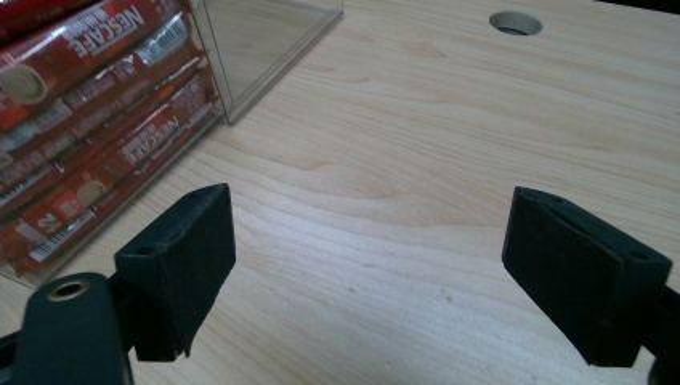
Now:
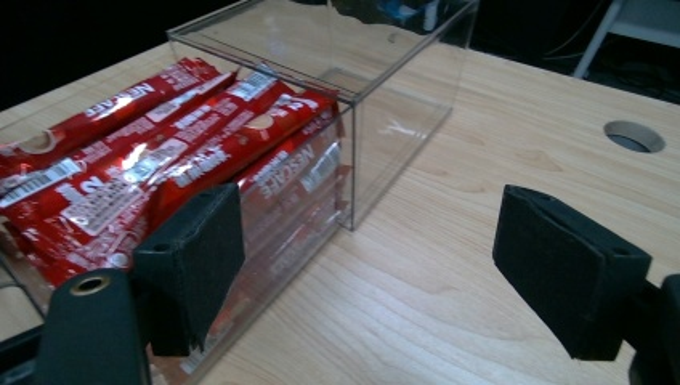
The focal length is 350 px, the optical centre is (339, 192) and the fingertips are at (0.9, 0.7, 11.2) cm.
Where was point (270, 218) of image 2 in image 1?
[98, 87]
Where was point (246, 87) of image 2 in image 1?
out of view
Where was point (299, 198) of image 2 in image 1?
[136, 69]
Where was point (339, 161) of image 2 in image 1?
[188, 39]
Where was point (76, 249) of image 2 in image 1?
out of view
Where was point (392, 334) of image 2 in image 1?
[263, 207]
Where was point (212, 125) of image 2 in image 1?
out of view
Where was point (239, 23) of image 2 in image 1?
out of view
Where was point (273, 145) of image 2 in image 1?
[85, 2]
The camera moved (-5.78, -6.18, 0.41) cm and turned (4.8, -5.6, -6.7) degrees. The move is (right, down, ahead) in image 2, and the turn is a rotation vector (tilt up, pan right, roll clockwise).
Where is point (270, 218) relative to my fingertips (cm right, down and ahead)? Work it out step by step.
In image 1: (98, 87)
Lens distortion: small
Without the rotation = (98, 87) rotated by (-4.8, 5.6, 6.7) degrees = (161, 100)
Shift in y = 100 - 218 = -118 px
Pixels from centre = 100 - 192 = -92 px
Depth = (focal length * move down - pixels from centre * move ahead) / shift = (350 * (-6.18) - (-92) * 0.41) / (-118) = (-2163 - (-37.72)) / (-118) = -2125.28 / (-118) = 18.0 cm
Right of the camera = (x - centre x) * depth / focal length = (270 - 339) * 18.0 / 350 = -3.5 cm
Down from the camera = (y - centre y) * depth / focal length = (218 - 192) * 18.0 / 350 = 1.3 cm
From the fingertips = (right, down, depth) - fingertips = (-3.5, 1.3, 18.0) - (0.9, 0.7, 11.2) = (-4.4, 0.6, 6.8) cm
Between the fingers? no
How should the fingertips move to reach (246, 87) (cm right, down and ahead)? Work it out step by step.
In image 1: out of view, so can't triangulate
Depth ≈ 19.7 cm
Right of the camera = (x - centre x) * depth / focal length = (246 - 339) * 19.7 / 350 = -5.2 cm
Down from the camera = (y - centre y) * depth / focal length = (87 - 192) * 19.7 / 350 = -5.9 cm
From the fingertips = (right, down, depth) - fingertips = (-5.2, -5.9, 19.7) - (0.9, 0.7, 11.2) = (-6.1, -6.6, 8.5) cm
Between the fingers? no
